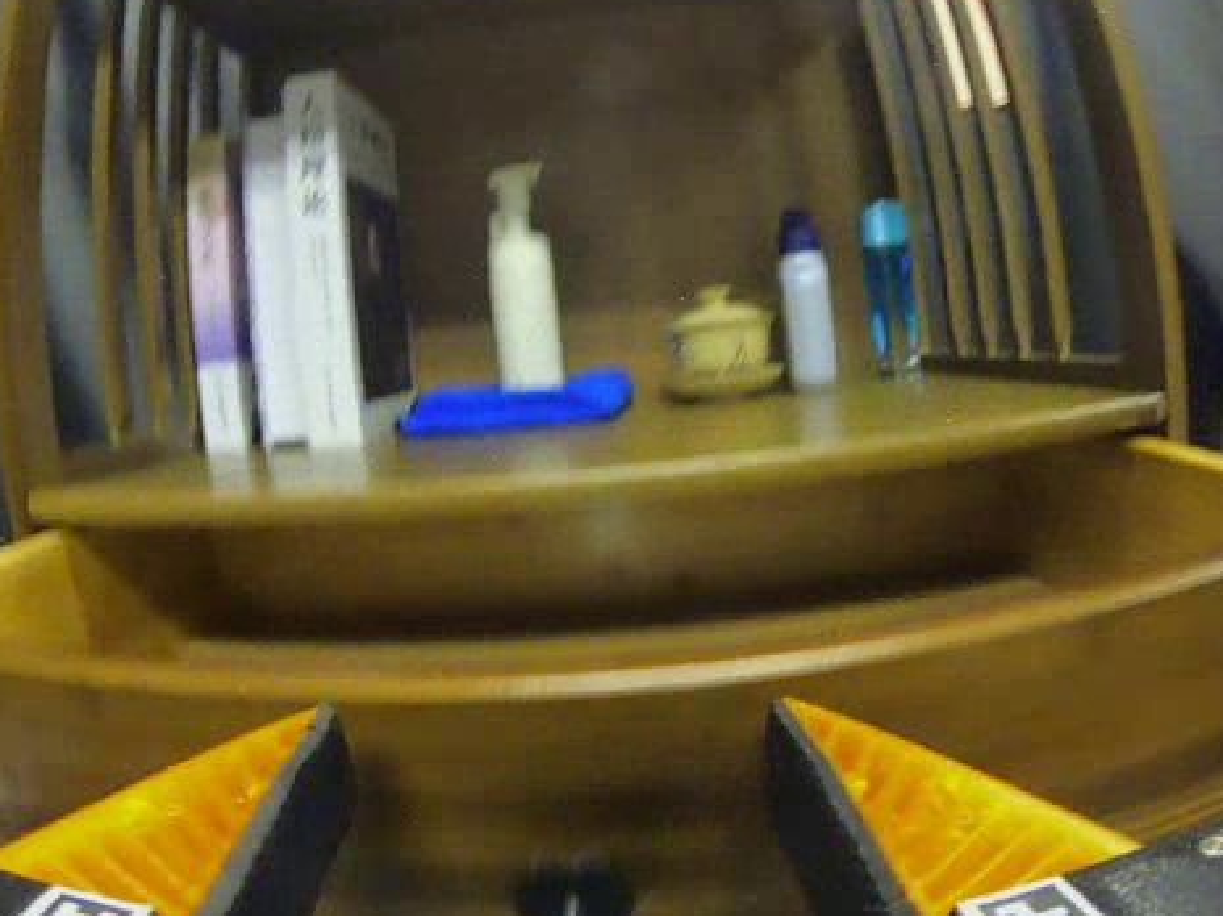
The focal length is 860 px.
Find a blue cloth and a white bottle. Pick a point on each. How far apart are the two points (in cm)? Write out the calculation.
Blue cloth: pixel (516, 404), depth: about 53.1 cm
White bottle: pixel (524, 282), depth: about 57.6 cm
Offset across the image: about 9.0 cm
Depth offset = 57.6 - 53.1 = 4.5 cm
Total distance = sqrt(offset across the image^2 + depth offset^2) = sqrt(9.0^2 + 4.5^2) = 10.1 cm
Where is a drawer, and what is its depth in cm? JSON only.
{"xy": [632, 704], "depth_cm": 14.7}
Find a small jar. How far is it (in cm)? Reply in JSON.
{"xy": [721, 338], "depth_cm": 55.1}
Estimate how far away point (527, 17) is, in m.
0.663
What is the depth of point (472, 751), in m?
0.150
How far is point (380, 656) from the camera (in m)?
0.424
